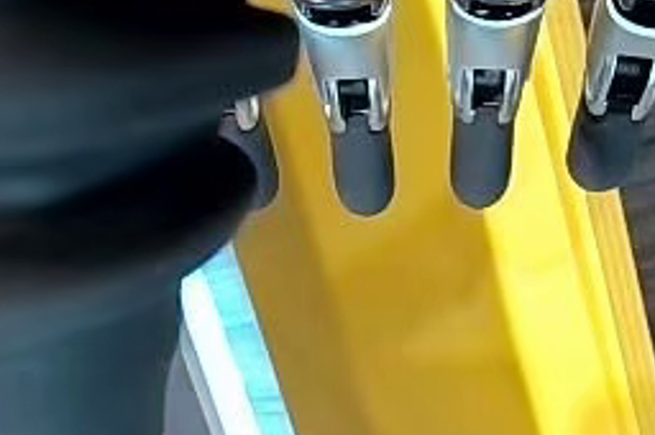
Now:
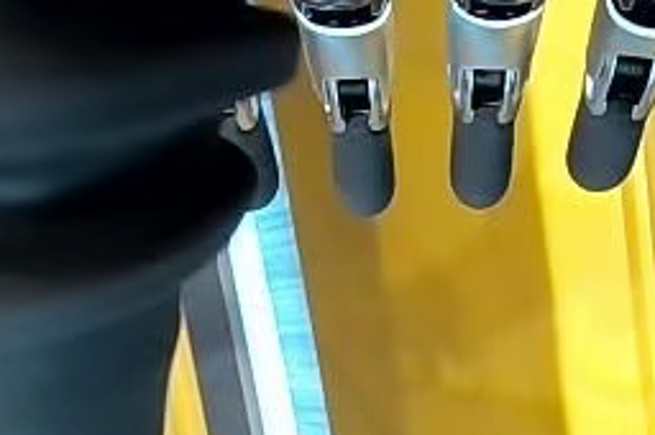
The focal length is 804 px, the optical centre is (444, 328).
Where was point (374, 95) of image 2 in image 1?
on the gripper
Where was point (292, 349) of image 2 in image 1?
[241, 341]
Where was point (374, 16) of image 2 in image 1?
on the gripper
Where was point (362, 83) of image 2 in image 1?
on the gripper
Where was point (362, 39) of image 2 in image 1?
on the gripper
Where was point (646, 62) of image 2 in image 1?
on the gripper
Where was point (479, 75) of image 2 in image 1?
on the gripper
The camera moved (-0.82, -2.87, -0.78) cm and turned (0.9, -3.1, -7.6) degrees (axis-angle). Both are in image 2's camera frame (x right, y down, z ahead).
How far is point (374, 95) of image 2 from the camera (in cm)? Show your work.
In image 1: it moves with the camera, so can't triangulate
Estimated depth ≈ 16.3 cm
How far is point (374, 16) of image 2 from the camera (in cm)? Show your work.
In image 1: it moves with the camera, so can't triangulate
Estimated depth ≈ 14.4 cm
